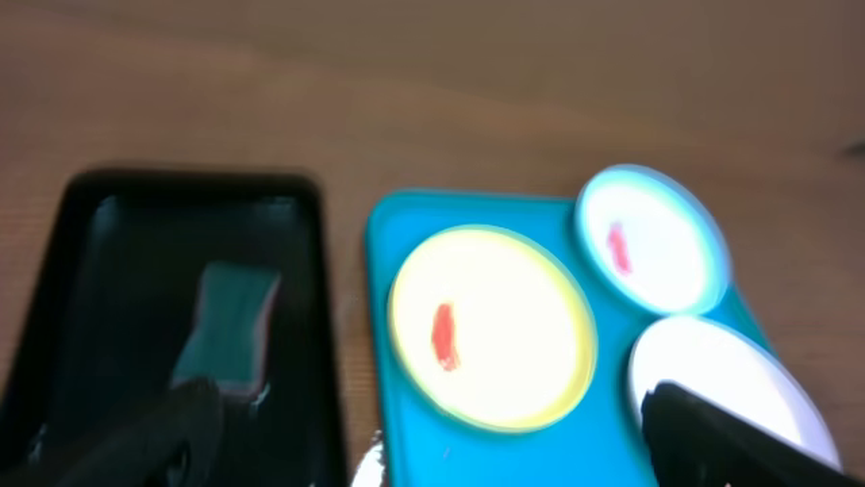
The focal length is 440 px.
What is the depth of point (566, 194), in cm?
53.0
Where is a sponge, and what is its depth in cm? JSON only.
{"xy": [227, 332], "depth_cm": 30.4}
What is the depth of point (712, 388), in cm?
41.6
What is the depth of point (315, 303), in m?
0.357
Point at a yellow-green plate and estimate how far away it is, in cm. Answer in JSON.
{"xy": [493, 325], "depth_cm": 39.1}
